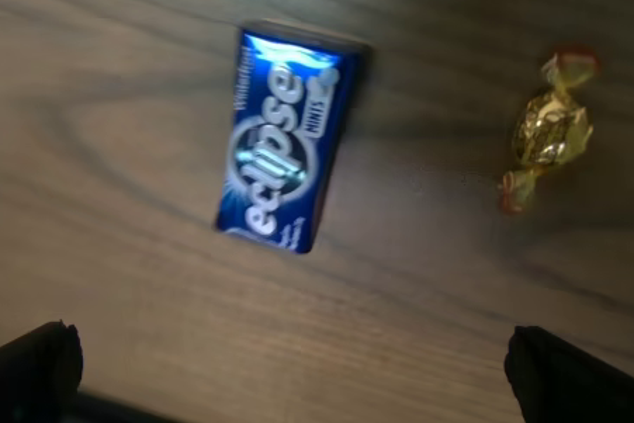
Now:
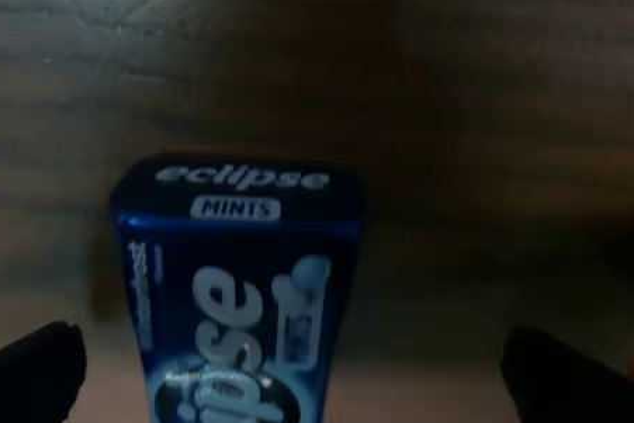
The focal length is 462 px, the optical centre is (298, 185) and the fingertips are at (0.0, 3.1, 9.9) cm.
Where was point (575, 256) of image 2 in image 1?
[483, 128]
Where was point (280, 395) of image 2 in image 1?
[300, 152]
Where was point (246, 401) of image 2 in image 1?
[281, 153]
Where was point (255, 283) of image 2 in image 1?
[300, 78]
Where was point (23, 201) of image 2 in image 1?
[187, 40]
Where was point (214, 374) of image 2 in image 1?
[268, 131]
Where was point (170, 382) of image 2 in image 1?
[244, 131]
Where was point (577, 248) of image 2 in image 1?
[484, 122]
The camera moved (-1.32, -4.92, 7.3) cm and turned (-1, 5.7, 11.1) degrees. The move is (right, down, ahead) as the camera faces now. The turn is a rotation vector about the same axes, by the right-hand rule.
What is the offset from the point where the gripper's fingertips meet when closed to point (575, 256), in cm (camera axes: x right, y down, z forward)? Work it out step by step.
Match in image 1: (483, 128)
Lens distortion: small
With the camera's turn undone = (483, 128) rotated by (1, -5.7, -11.1) degrees = (418, 93)
Disparity in y = 93 - 256 = -163 px
Pixels from centre = 93 - 185 = -92 px
Depth = (focal length * move down - pixels from centre * move ahead) / disparity = (462 * (-4.92) - (-92) * 7.3) / (-163) = (-2273.04 - (-671.6)) / (-163) = -1601.44 / (-163) = 9.8 cm
Right of the camera = (x - centre x) * depth / focal length = (575 - 298) * 9.8 / 462 = 5.9 cm
Down from the camera = (y - centre y) * depth / focal length = (256 - 185) * 9.8 / 462 = 1.5 cm
Offset = (right, down, depth) - fingertips = (5.9, 1.5, 9.8) - (0.0, 3.1, 9.9) = (5.9, -1.6, -0.1) cm
Between the fingers? no
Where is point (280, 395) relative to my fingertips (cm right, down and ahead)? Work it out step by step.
Match in image 1: (300, 152)
Lens distortion: small
With the camera's turn undone = (300, 152) rotated by (1, -5.7, -11.1) degrees = (247, 148)
Disparity in y = 148 - 395 = -247 px
Pixels from centre = 148 - 185 = -37 px
Depth = (focal length * move down - pixels from centre * move ahead) / disparity = (462 * (-4.92) - (-37) * 7.3) / (-247) = (-2273.04 - (-270.1)) / (-247) = -2002.94 / (-247) = 8.1 cm
Right of the camera = (x - centre x) * depth / focal length = (280 - 298) * 8.1 / 462 = -0.3 cm
Down from the camera = (y - centre y) * depth / focal length = (395 - 185) * 8.1 / 462 = 3.7 cm
Offset = (right, down, depth) - fingertips = (-0.3, 3.7, 8.1) - (0.0, 3.1, 9.9) = (-0.3, 0.6, -1.8) cm
Between the fingers? yes
